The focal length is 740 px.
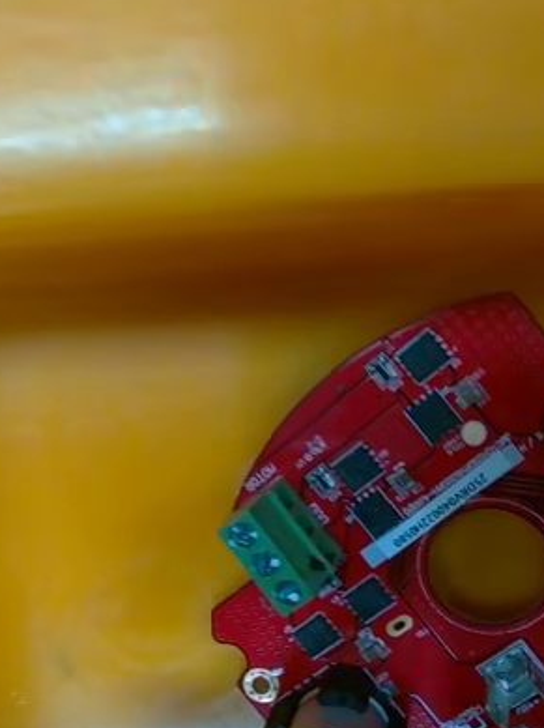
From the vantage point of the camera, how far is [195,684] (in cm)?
12.2

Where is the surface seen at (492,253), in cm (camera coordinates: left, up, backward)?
(-3.2, 1.6, -10.7)

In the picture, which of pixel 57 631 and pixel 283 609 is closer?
pixel 283 609

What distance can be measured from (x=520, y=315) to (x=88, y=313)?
0.064 m

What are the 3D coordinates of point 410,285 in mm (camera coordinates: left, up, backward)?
(-20, 11, -109)

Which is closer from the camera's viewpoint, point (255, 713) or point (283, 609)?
point (283, 609)

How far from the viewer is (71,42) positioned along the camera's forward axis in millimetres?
107

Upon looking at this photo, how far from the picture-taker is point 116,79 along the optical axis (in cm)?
10.8

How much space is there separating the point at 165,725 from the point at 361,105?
105 mm

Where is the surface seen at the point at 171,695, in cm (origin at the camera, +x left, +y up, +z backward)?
(1.7, -5.7, -12.2)

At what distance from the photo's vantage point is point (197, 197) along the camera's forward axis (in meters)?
0.109

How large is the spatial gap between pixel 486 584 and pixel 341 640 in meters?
0.025

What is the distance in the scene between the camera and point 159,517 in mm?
118

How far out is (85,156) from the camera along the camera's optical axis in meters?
0.109

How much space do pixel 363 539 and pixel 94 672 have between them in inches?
2.08

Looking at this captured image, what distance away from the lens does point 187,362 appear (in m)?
0.114

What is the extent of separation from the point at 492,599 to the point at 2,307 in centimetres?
8.8

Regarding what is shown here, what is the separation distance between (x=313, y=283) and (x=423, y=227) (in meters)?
0.018

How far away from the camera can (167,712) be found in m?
0.123

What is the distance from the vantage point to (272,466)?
0.114m
